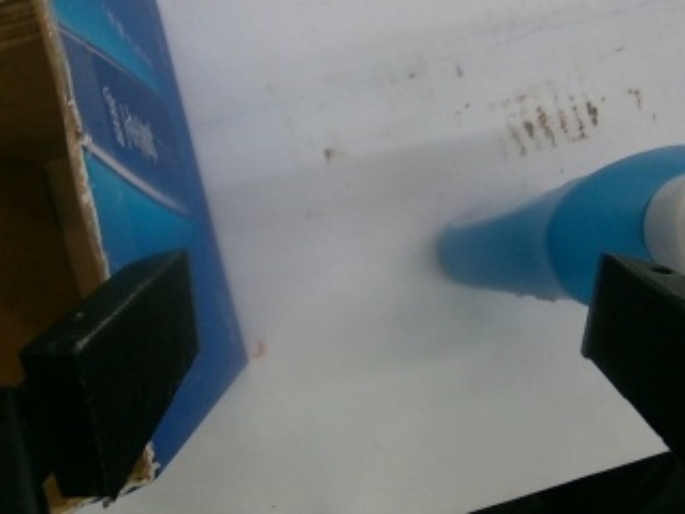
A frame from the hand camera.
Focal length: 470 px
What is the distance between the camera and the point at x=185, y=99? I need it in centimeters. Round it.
About 30 cm.
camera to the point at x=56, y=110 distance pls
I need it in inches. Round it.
About 9 in.
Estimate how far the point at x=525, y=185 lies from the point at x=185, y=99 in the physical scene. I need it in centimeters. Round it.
About 23 cm.
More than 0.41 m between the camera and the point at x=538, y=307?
No.
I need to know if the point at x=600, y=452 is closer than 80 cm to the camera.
Yes.
